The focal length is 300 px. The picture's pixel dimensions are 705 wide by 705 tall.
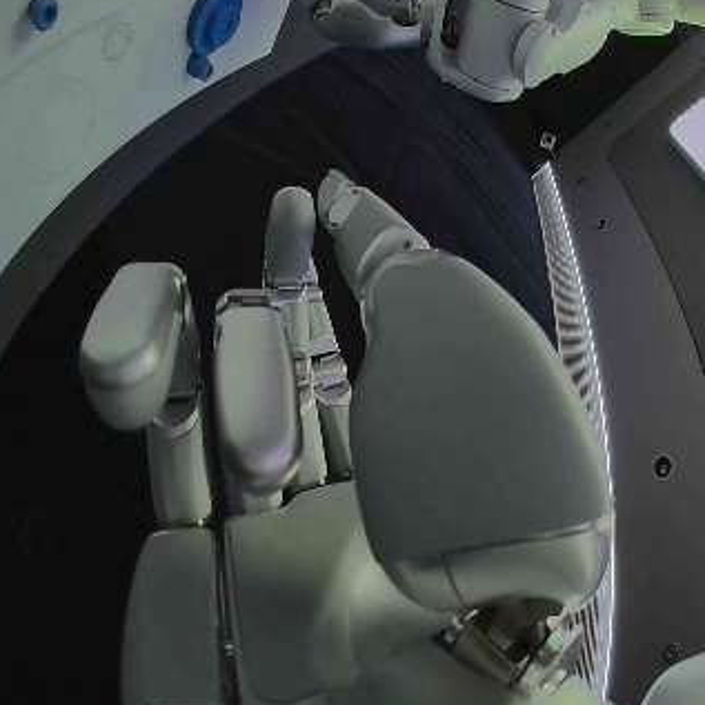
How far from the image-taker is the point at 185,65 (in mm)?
203

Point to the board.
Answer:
(10, 103)

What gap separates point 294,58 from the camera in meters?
0.422

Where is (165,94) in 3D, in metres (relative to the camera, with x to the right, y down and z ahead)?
(-0.181, -0.185, 0.207)

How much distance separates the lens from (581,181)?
1.830 m

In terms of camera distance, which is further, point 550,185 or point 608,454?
point 550,185

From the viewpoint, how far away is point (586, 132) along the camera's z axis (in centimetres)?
193.0

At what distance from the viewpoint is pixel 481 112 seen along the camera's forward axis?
2.121 metres

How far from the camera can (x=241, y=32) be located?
23.8cm

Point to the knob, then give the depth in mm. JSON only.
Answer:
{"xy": [212, 10], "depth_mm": 164}

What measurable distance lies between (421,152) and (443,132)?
1.344 feet

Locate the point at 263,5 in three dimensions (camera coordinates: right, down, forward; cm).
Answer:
(-10.7, -30.0, 23.2)

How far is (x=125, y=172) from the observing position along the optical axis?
0.771ft

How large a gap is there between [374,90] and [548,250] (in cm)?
164.7

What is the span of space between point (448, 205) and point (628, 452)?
4.125 ft

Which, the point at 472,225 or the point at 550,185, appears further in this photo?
the point at 550,185

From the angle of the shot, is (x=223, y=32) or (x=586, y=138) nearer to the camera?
(x=223, y=32)

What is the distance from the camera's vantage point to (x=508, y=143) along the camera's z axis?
7.509 ft

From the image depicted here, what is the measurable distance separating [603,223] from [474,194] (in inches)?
40.98
